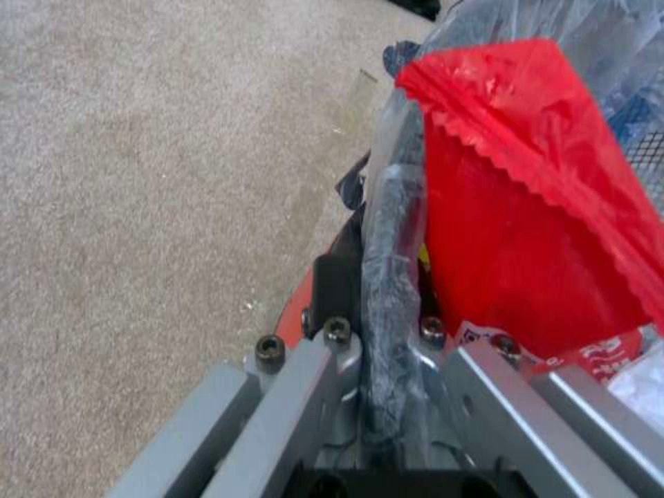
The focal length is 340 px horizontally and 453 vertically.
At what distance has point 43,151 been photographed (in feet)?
1.37

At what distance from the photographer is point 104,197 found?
41.9cm

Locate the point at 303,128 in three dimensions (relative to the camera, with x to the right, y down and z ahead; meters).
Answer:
(-0.049, -0.156, 0.586)

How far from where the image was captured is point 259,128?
55.1 centimetres

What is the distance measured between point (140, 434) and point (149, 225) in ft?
0.62

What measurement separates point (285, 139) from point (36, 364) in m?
0.39

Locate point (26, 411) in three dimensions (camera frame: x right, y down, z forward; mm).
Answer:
(-284, 114, 310)

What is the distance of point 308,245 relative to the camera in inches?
19.23

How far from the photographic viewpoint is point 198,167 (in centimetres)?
48.3

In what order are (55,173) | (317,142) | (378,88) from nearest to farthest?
1. (55,173)
2. (317,142)
3. (378,88)

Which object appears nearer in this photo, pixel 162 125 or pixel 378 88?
pixel 162 125

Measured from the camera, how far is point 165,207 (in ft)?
1.45

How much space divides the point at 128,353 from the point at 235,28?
0.49 meters

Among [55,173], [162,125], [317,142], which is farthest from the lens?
[317,142]

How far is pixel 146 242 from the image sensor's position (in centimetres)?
41.3

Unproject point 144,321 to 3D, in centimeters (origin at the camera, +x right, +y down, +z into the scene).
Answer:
(-21.0, 6.2, 37.5)

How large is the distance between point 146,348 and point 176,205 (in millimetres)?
150

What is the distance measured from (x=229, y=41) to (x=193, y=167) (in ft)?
0.80

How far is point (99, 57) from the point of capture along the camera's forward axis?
50.8 centimetres

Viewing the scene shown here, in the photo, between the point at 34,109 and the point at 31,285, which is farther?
the point at 34,109

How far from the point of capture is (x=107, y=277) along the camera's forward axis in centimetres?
38.2

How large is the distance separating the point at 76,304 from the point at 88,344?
39 mm

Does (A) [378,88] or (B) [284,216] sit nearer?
(B) [284,216]
